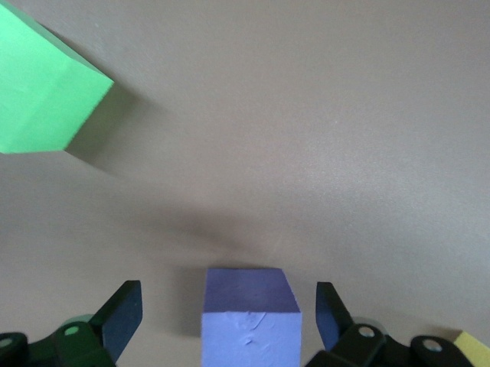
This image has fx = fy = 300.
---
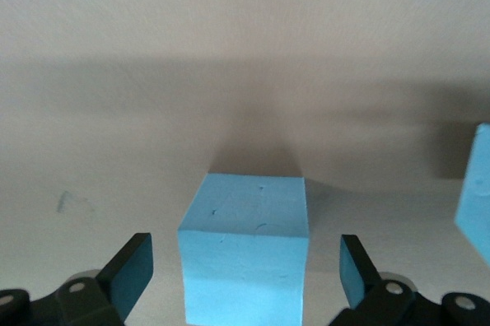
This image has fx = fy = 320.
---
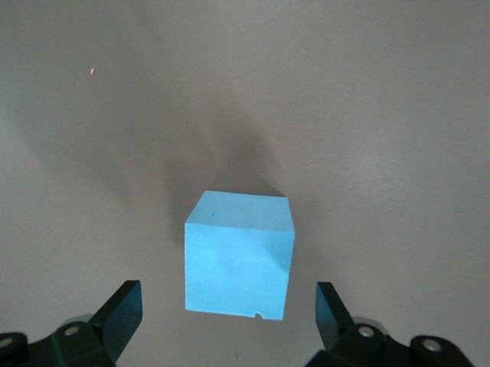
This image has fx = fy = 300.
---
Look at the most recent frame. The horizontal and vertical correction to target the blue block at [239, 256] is 6 mm to the right and 23 mm up.
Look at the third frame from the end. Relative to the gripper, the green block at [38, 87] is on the left.
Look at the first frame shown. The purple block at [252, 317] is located 19 mm from the end effector's fingertips.
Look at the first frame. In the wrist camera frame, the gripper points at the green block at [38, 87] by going up.
